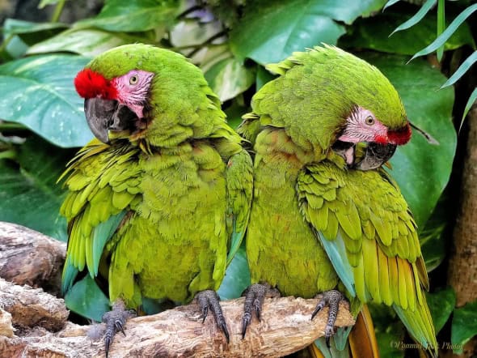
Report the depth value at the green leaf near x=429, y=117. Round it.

134 cm.

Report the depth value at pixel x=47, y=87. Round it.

137 cm.

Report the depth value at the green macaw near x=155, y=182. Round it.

105 cm.

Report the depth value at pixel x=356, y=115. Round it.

106 cm.

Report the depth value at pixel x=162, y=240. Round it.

106 cm.

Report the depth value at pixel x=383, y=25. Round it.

145 cm.

